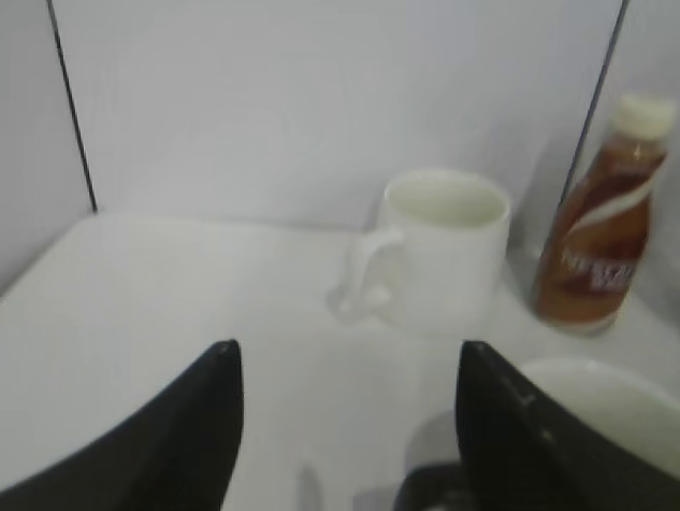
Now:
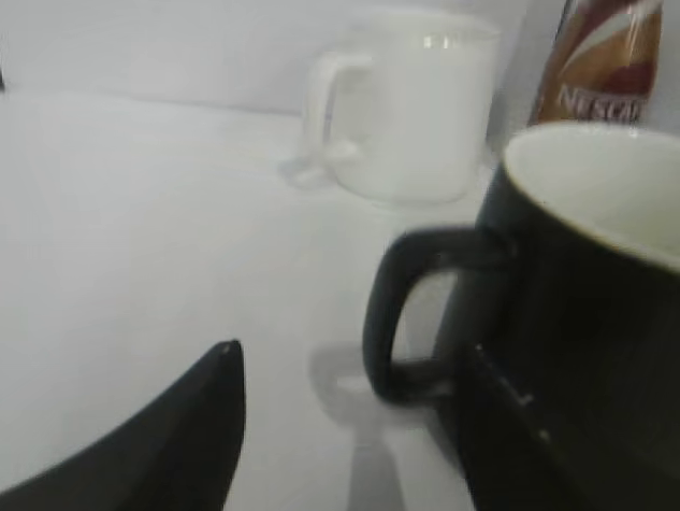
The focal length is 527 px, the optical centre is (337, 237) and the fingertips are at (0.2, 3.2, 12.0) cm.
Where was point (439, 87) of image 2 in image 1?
[456, 259]
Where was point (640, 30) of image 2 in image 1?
[632, 214]
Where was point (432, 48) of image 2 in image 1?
[449, 235]
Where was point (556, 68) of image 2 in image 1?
[560, 233]
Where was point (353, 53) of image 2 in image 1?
[388, 232]
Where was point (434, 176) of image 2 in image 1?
[453, 316]
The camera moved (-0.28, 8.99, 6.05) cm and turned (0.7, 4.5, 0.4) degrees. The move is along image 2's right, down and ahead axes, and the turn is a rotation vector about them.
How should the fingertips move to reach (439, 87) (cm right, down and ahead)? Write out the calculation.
In image 1: (456, 259)
Lens distortion: small
With the camera's turn undone = (456, 259) rotated by (-0.7, -4.5, -0.4) degrees = (413, 264)
Disparity in y = 264 - 87 = 177 px
Pixels from centre = 264 - 237 = 27 px
Depth = (focal length * move down - pixels from centre * move ahead) / disparity = (527 * 8.99 - 27 * 6.05) / 177 = (4737.73 - 163.35) / 177 = 4574.38 / 177 = 25.8 cm
Right of the camera = (x - centre x) * depth / focal length = (439 - 337) * 25.8 / 527 = 5.0 cm
Down from the camera = (y - centre y) * depth / focal length = (87 - 237) * 25.8 / 527 = -7.3 cm
From the fingertips = (right, down, depth) - fingertips = (5.0, -7.3, 25.8) - (0.2, 3.2, 12.0) = (4.8, -10.5, 13.8) cm
Would closing now pinch that exact spot? no
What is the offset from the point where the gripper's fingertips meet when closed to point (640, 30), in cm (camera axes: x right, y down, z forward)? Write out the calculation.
In image 1: (632, 214)
Lens distortion: small
With the camera's turn undone = (632, 214) rotated by (-0.7, -4.5, -0.4) degrees = (580, 219)
Disparity in y = 219 - 30 = 189 px
Pixels from centre = 219 - 237 = -18 px
Depth = (focal length * move down - pixels from centre * move ahead) / disparity = (527 * 8.99 - (-18) * 6.05) / 189 = (4737.73 - (-108.9)) / 189 = 4846.63 / 189 = 25.6 cm
Right of the camera ~ 14.5 cm
Down from the camera ~ -10.0 cm
From the fingertips = (right, down, depth) - fingertips = (14.5, -10.0, 25.6) - (0.2, 3.2, 12.0) = (14.3, -13.2, 13.6) cm
Would closing now pinch that exact spot? no
